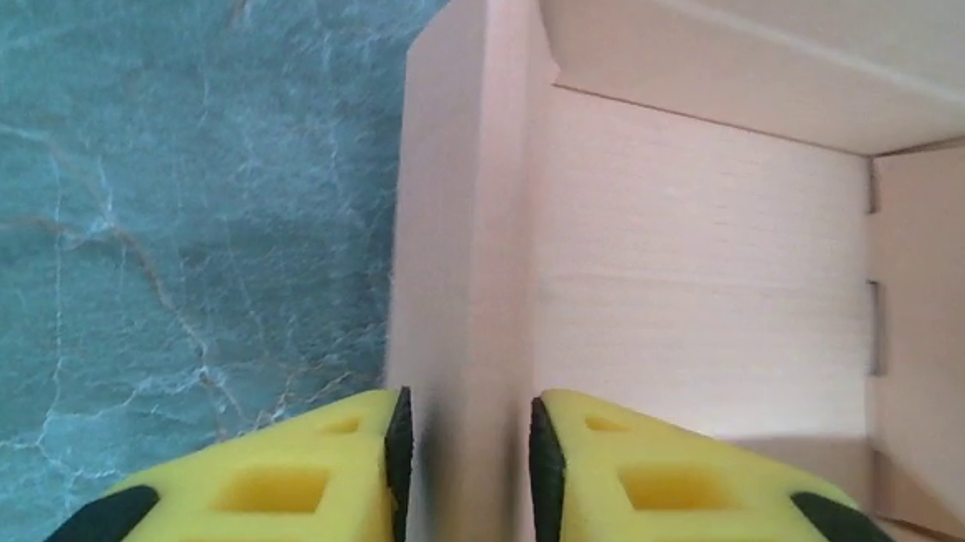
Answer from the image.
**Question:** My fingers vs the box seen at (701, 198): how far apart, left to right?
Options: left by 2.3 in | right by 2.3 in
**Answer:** right by 2.3 in

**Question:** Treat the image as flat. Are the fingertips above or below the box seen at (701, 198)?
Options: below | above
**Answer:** below

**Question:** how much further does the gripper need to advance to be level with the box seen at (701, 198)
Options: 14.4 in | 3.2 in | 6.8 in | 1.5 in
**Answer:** 3.2 in

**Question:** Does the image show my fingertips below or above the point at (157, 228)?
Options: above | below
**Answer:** below

